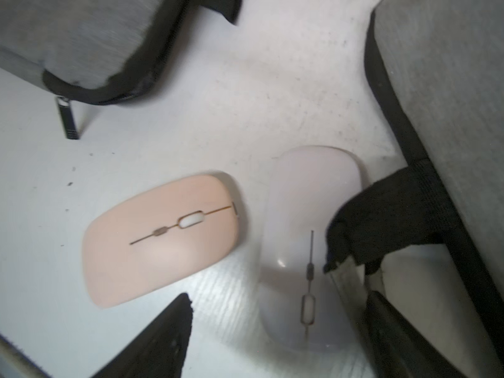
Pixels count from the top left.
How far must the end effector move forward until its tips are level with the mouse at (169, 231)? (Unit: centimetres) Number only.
5.0

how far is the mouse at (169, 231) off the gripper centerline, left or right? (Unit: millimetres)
left 67

